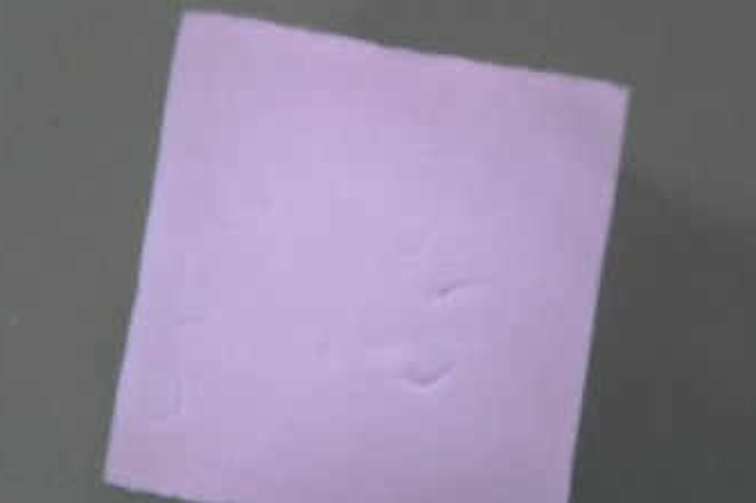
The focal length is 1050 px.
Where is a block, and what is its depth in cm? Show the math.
Pixel: (359, 337)
Opposite edges: (143, 247), (591, 322)
Size in the image = √((591 − 143)² + (322 − 247)²) = 454 px
True size ≈ 5.9 cm
Depth = focal length × true size / size in the image = 1050 × 5.9 / 454 = 13.6 cm
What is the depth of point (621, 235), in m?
0.196
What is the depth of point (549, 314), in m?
0.136
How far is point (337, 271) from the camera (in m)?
0.136
